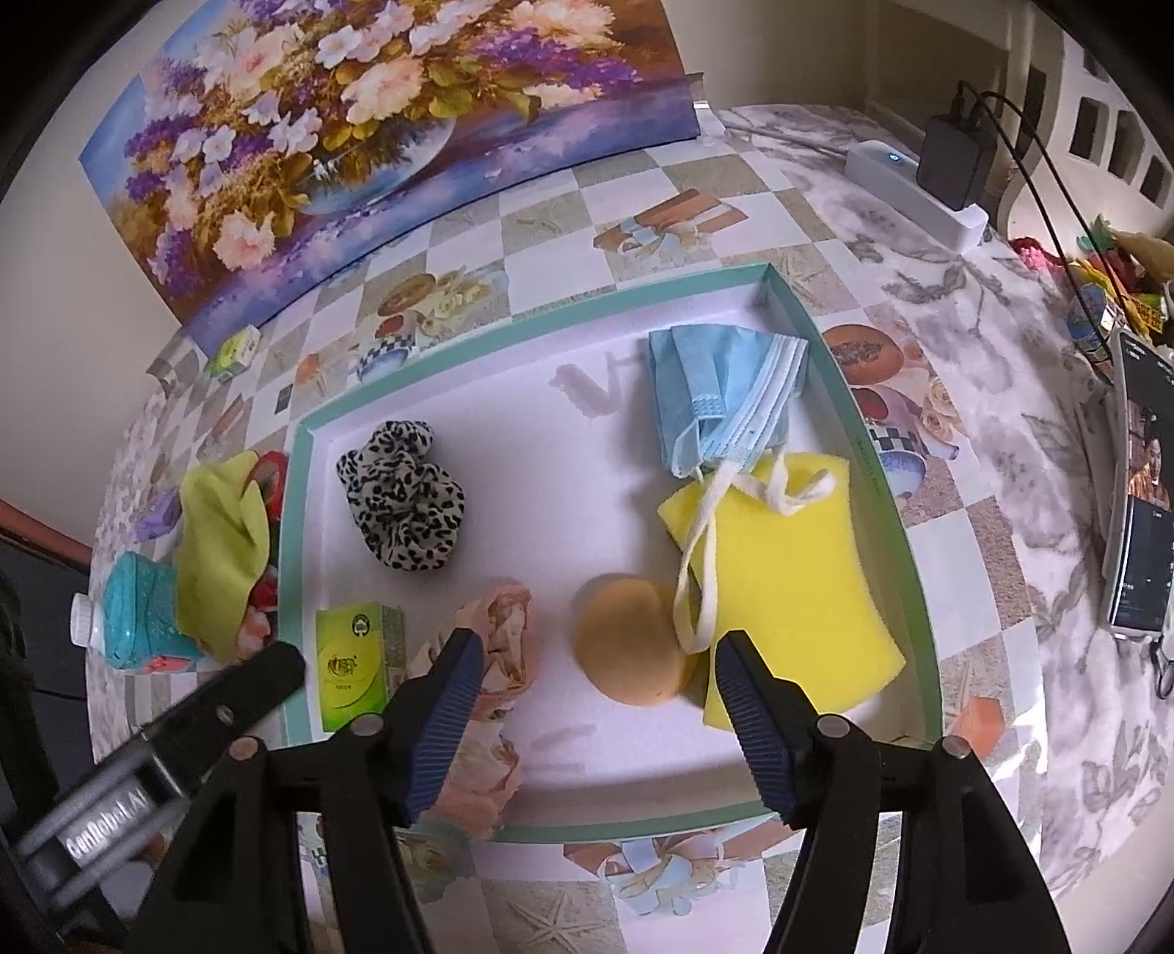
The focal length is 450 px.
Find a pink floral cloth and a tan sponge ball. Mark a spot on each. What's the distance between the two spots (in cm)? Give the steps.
Pink floral cloth: pixel (500, 646), depth ≈ 17.2 cm
Tan sponge ball: pixel (628, 639), depth ≈ 16.8 cm
Offset in the image plane ≈ 5.1 cm
Depth offset = 17.2 − 16.8 = 0.4 cm
Total distance = √(offset in the image plane² + depth offset²) = √(5.1² + 0.4²) = 5.1 cm
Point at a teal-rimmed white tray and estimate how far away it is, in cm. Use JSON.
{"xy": [892, 507], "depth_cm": 14.6}
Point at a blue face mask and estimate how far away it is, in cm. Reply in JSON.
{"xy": [720, 390], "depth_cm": 15.9}
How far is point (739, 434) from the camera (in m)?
0.155
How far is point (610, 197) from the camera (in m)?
0.277
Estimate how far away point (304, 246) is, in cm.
31.8
